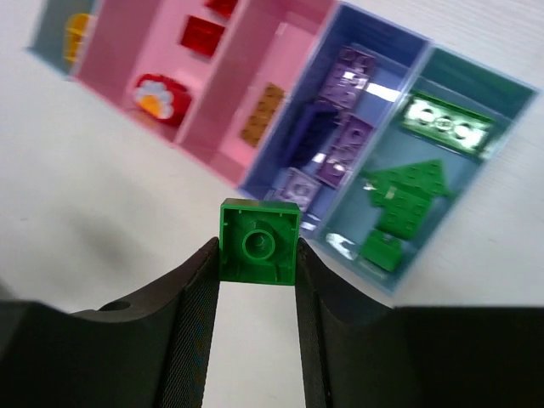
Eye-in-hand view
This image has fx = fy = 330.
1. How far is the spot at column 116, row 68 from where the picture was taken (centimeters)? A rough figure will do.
38 centimetres
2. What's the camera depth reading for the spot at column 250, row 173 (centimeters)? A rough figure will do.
28 centimetres
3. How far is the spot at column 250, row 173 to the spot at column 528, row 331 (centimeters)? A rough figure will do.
26 centimetres
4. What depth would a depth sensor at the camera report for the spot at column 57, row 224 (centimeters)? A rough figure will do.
47 centimetres
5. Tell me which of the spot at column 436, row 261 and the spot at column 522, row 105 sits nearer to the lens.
the spot at column 522, row 105
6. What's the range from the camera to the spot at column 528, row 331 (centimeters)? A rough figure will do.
3 centimetres
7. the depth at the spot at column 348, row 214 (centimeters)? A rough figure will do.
32 centimetres
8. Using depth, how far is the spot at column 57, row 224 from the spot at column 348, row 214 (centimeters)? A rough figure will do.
40 centimetres
